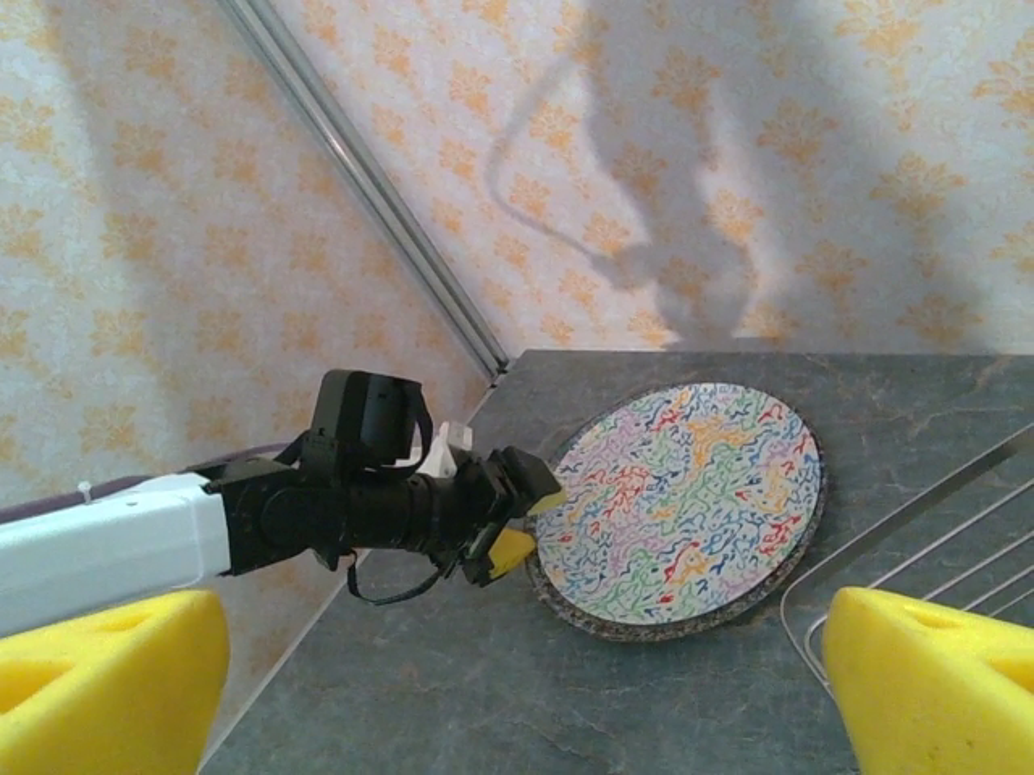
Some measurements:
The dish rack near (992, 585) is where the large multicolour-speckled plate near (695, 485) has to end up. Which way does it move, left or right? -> right
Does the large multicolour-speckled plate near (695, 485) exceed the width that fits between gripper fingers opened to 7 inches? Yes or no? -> yes
